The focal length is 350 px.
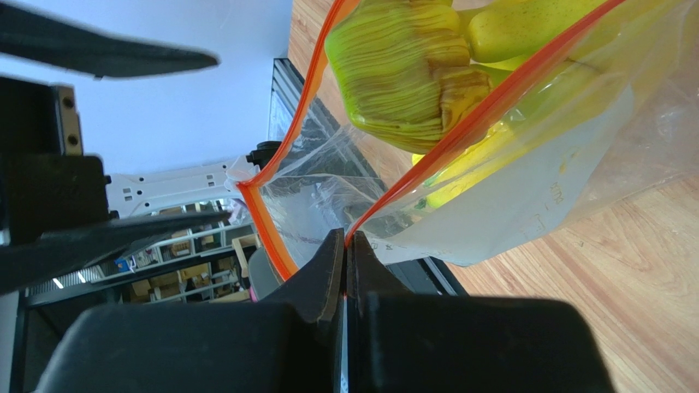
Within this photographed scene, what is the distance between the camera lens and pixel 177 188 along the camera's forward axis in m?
0.49

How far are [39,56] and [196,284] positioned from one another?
194.95 inches

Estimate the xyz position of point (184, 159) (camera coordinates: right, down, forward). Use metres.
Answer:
(-0.398, -0.089, 0.873)

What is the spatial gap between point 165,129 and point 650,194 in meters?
0.83

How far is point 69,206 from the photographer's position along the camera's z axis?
0.18 metres

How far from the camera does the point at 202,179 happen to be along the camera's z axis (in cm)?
50.6

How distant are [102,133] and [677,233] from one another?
2.910 feet

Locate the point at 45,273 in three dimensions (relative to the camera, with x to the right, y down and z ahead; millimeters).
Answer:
(-121, 32, 140)

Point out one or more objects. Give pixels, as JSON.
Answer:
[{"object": "zipper", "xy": [460, 139]}]

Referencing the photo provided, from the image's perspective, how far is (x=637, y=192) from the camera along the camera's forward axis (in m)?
0.23

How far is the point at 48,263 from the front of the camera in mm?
141

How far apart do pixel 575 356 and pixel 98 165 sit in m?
0.23

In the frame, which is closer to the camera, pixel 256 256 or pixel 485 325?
pixel 485 325

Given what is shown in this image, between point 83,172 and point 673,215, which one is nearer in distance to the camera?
point 83,172

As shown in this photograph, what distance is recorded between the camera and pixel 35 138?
173 millimetres

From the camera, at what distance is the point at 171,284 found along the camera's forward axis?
4.66m

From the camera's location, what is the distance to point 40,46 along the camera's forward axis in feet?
0.47
